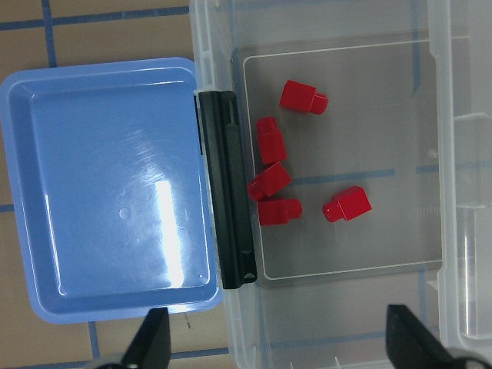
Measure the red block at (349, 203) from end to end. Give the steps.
Physical size: about 5.8 cm
Edges: (325, 216), (366, 195)
Apparent size = sqrt((366 - 325)^2 + (216 - 195)^2) = 46 px
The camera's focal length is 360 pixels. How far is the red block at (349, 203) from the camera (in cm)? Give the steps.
Depth = focal length * physical size / apparent size = 360 * 5.8 / 46 = 45.4 cm
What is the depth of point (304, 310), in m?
0.513
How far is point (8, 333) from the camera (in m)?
0.510
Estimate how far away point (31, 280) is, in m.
0.477
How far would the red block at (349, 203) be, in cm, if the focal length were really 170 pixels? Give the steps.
Depth = focal length * physical size / apparent size = 170 * 5.8 / 46 = 21.4 cm
